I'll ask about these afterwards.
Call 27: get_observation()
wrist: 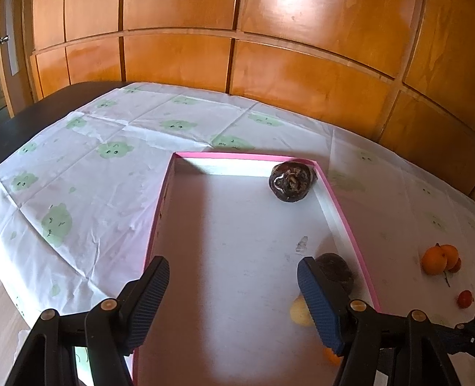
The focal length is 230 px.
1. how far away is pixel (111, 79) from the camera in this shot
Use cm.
61.8
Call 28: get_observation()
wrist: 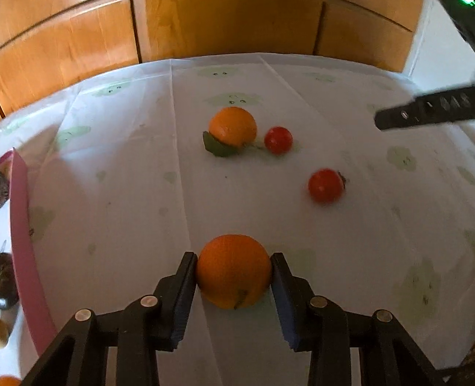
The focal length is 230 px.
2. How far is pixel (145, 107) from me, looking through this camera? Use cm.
24.4
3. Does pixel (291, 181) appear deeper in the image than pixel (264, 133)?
no
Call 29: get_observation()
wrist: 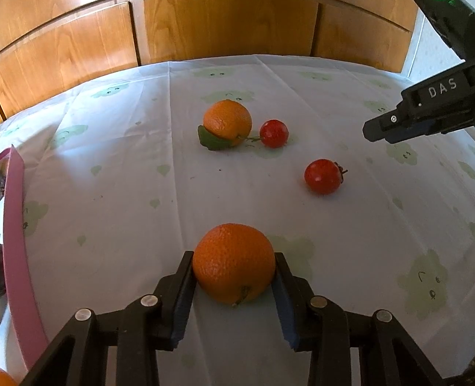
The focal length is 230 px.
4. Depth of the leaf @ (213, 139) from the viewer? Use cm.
18.2
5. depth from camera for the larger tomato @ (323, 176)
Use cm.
15.4
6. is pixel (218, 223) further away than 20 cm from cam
no
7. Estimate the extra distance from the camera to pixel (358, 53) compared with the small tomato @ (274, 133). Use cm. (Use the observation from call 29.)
26.6
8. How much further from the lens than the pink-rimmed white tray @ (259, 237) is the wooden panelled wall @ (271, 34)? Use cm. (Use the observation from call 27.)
18.2
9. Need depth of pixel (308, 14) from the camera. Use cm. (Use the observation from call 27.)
34.4
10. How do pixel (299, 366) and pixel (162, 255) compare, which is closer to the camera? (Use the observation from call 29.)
pixel (299, 366)
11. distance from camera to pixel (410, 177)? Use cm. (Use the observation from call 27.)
37.3
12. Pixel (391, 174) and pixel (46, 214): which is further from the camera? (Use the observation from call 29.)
pixel (391, 174)
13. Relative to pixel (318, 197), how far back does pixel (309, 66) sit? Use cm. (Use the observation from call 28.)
21.3
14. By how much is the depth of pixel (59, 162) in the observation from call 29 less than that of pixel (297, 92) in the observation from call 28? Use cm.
11.6
